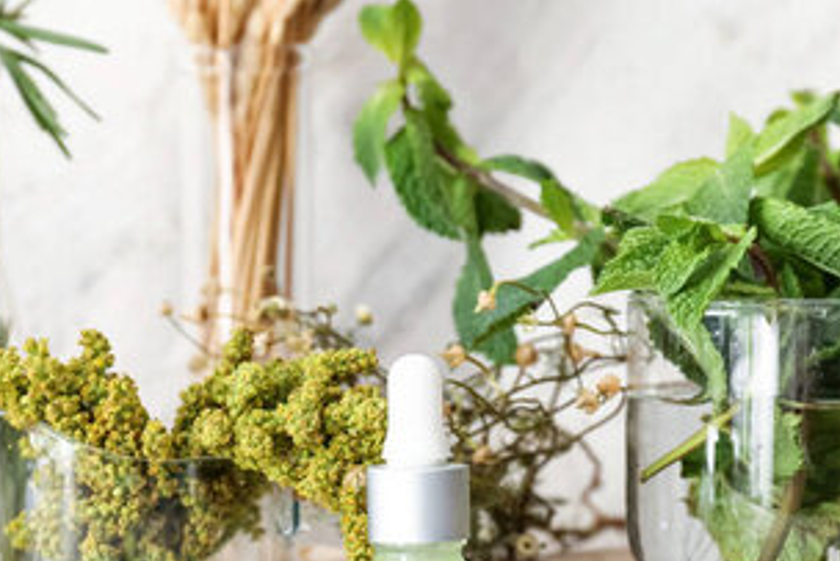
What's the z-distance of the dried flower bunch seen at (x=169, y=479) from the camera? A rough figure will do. 27 inches
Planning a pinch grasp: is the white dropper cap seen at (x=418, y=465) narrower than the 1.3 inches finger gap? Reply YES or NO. YES
